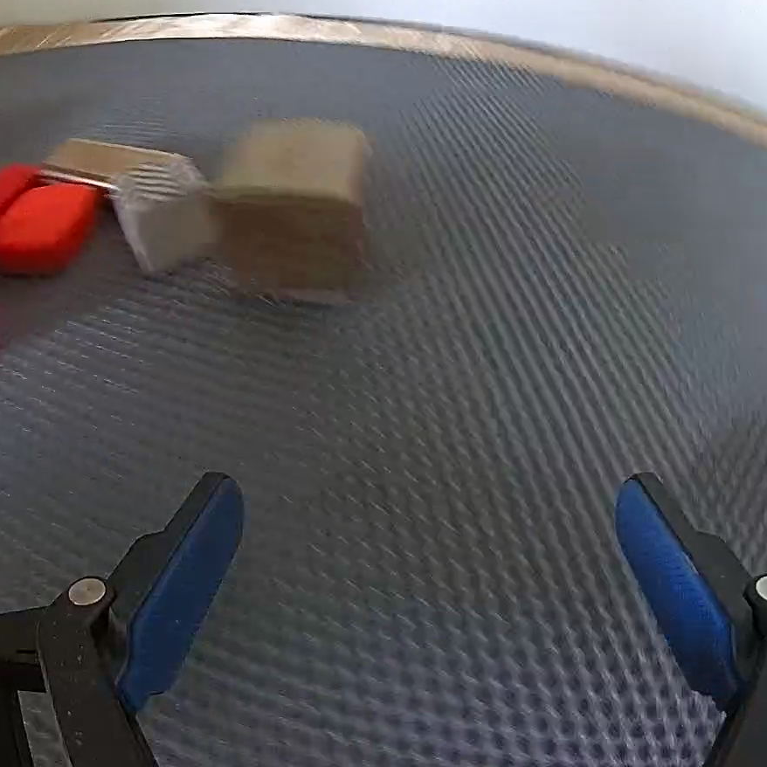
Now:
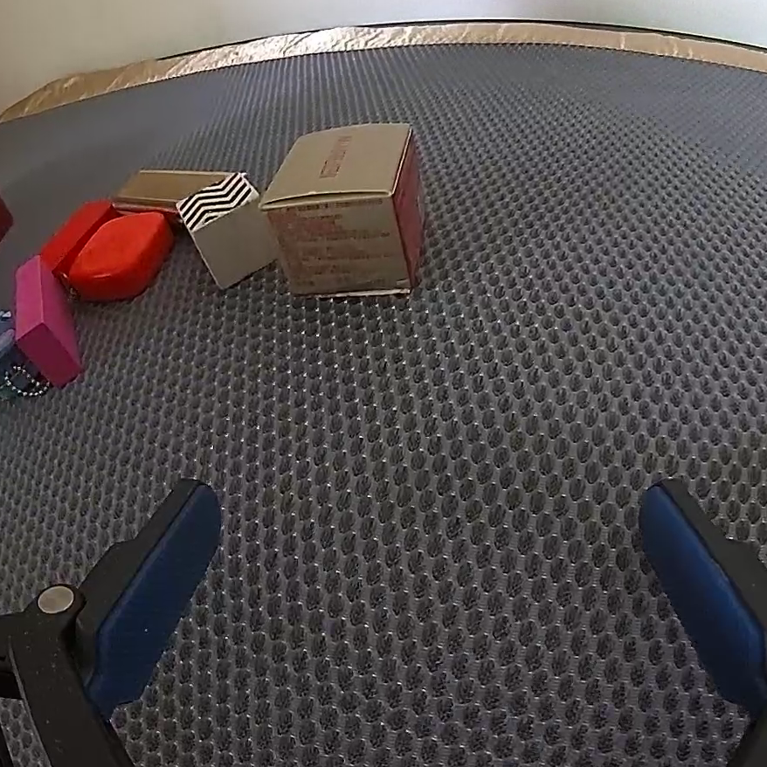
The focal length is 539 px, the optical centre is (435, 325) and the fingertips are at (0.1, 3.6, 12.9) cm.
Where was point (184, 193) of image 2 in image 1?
[119, 168]
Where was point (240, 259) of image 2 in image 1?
[175, 247]
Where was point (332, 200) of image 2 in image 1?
[288, 197]
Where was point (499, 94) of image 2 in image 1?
[439, 106]
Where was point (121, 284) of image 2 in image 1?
[46, 259]
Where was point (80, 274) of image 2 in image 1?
[2, 244]
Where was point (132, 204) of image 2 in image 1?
[61, 174]
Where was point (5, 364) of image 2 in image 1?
out of view
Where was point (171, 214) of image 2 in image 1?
[104, 189]
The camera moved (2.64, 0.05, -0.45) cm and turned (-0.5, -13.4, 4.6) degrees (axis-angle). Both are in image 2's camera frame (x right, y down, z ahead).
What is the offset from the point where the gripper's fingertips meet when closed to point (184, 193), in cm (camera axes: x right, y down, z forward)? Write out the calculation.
In image 1: (119, 168)
Lens distortion: too large to triangulate
Estimated depth: about 22.8 cm
Right of the camera: about -11.8 cm
Down from the camera: about -6.2 cm
From the fingertips = (right, down, depth) - fingertips = (-11.8, -6.2, 22.8) - (0.1, 3.6, 12.9) = (-11.9, -9.8, 9.9) cm
Between the fingers? no
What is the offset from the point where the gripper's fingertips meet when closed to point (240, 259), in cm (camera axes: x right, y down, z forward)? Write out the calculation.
In image 1: (175, 247)
Lens distortion: too large to triangulate
Estimated depth: about 21.0 cm
Right of the camera: about -8.0 cm
Down from the camera: about -2.7 cm
From the fingertips = (right, down, depth) - fingertips = (-8.0, -2.7, 21.0) - (0.1, 3.6, 12.9) = (-8.1, -6.3, 8.1) cm
Between the fingers? no
